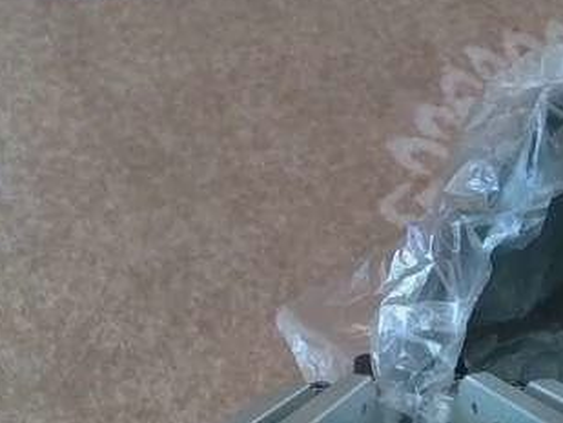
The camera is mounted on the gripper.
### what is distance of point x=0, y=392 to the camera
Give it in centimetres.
Maybe 47.5 centimetres.

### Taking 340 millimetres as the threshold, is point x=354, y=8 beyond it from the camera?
Yes.

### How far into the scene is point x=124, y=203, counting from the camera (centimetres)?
Estimated at 54.6 centimetres.

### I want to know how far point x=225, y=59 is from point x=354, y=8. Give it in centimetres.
Straight line: 13.5 centimetres.

